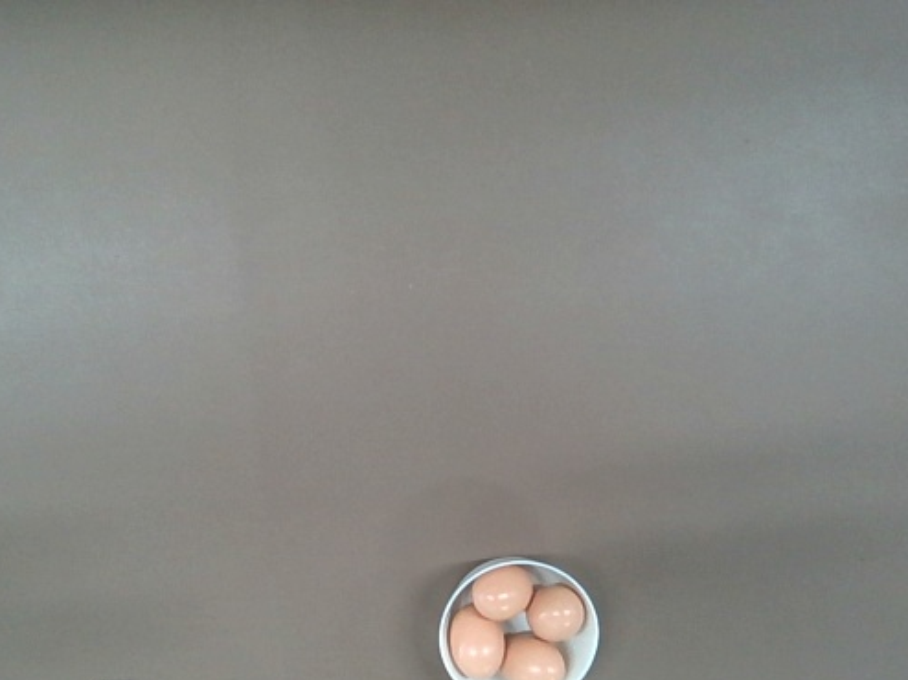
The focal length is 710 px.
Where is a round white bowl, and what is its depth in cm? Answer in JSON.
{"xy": [579, 651], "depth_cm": 53.4}
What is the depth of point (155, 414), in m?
0.55
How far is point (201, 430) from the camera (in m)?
0.55
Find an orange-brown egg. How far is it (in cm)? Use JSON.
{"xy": [533, 662], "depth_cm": 52.2}
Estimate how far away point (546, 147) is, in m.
0.52
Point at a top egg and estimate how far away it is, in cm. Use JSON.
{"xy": [500, 592], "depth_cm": 51.5}
